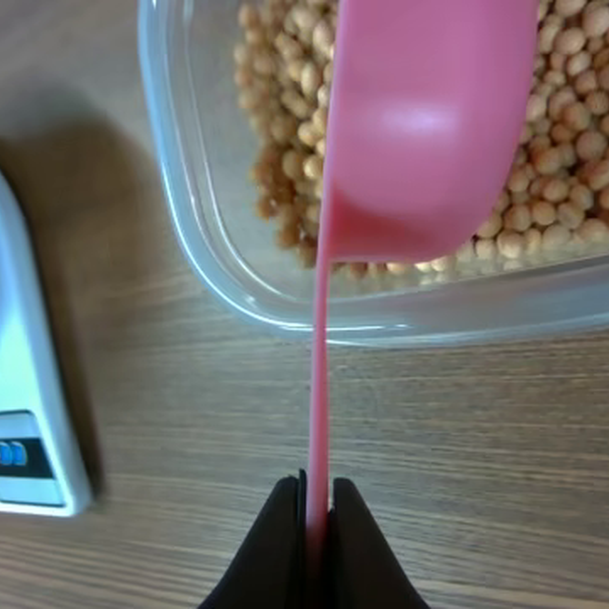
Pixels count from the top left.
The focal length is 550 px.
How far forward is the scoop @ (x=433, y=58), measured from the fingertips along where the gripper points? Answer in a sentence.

Measured along the approach axis, the fingertips are short of the scoop @ (x=433, y=58) by 35 mm.

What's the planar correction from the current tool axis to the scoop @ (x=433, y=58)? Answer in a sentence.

Aiming the tool tip at the scoop @ (x=433, y=58) without moving forward requires 21 mm right and 70 mm up.

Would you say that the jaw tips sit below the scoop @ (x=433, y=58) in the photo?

Yes.

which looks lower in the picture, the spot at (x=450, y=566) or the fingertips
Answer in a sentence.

The spot at (x=450, y=566) is lower in the picture.

